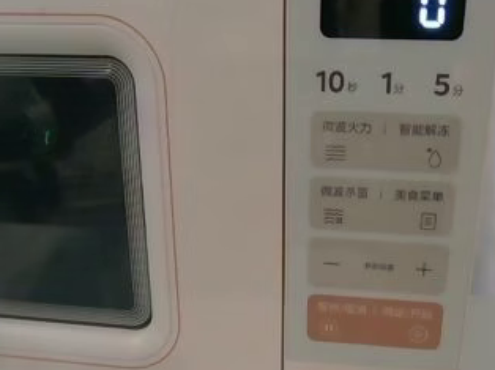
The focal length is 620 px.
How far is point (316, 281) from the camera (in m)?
0.27
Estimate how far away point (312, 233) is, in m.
0.26
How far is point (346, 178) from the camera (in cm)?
25.3
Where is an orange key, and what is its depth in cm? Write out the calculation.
Position in the image: (375, 323)
Edge pixels: (308, 317), (440, 326)
Span in the image = sqrt((440 - 308)^2 + (326 - 317)^2) = 132 px
Physical span ≈ 5.8 cm
Depth = focal length * physical span / span in the image = 620 * 5.8 / 132 = 27.2 cm
